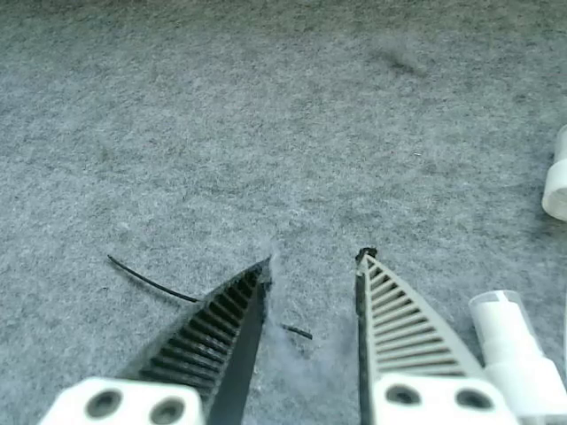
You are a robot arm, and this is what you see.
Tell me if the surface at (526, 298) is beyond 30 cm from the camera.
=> No
